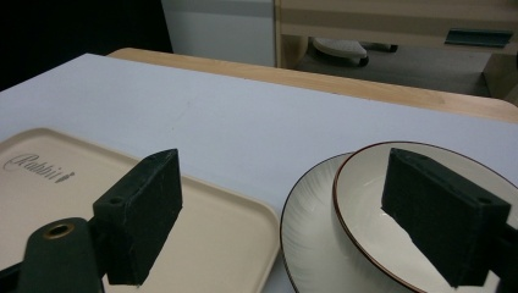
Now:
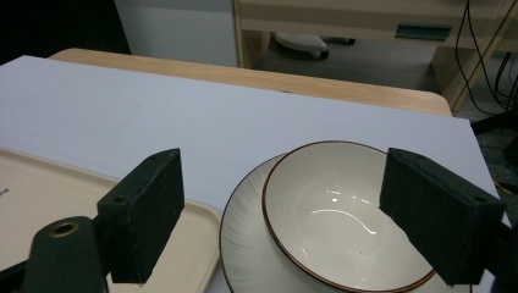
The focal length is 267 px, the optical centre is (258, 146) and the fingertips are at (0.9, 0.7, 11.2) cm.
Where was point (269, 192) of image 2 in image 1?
[339, 189]
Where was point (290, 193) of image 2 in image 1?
[355, 193]
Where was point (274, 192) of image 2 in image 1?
[341, 190]
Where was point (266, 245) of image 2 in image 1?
[330, 245]
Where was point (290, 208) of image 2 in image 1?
[355, 209]
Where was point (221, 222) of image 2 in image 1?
[281, 219]
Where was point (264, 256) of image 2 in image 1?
[324, 257]
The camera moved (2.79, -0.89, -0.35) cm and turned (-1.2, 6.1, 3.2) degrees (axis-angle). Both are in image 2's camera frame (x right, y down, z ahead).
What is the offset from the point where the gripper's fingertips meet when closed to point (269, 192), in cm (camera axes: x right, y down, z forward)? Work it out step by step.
Match in image 1: (339, 189)
Lens distortion: small
Without the rotation = (339, 189) rotated by (1.2, -6.1, -3.2) degrees = (311, 179)
Disparity in x = 311 - 269 = 42 px
Pixels from centre = 311 - 258 = 53 px
Depth = (focal length × move right - pixels from centre × move ahead) / disparity = (267 × 2.79 - 53 × (-0.35)) / 42 = (744.93 - (-18.55)) / 42 = 763.48 / 42 = 18.2 cm
Right of the camera = (x - centre x) × depth / focal length = (269 - 258) × 18.2 / 267 = 0.7 cm
Down from the camera = (y - centre y) × depth / focal length = (192 - 146) × 18.2 / 267 = 3.1 cm
From the fingertips = (right, down, depth) - fingertips = (0.7, 3.1, 18.2) - (0.9, 0.7, 11.2) = (-0.2, 2.4, 7.0) cm
Is that point where the fingertips would close? no
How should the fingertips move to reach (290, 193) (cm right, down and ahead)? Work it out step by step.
Match in image 1: (355, 193)
Lens distortion: small
Without the rotation = (355, 193) rotated by (1.2, -6.1, -3.2) degrees = (326, 181)
Disparity in x = 326 - 290 = 36 px
Pixels from centre = 326 - 258 = 68 px
Depth = (focal length × move right - pixels from centre × move ahead) / disparity = (267 × 2.79 - 68 × (-0.35)) / 36 = (744.93 - (-23.8)) / 36 = 768.73 / 36 = 21.4 cm
Right of the camera = (x - centre x) × depth / focal length = (290 - 258) × 21.4 / 267 = 2.6 cm
Down from the camera = (y - centre y) × depth / focal length = (193 - 146) × 21.4 / 267 = 3.8 cm
From the fingertips = (right, down, depth) - fingertips = (2.6, 3.8, 21.4) - (0.9, 0.7, 11.2) = (1.7, 3.1, 10.2) cm
Is that point where the fingertips would close? no
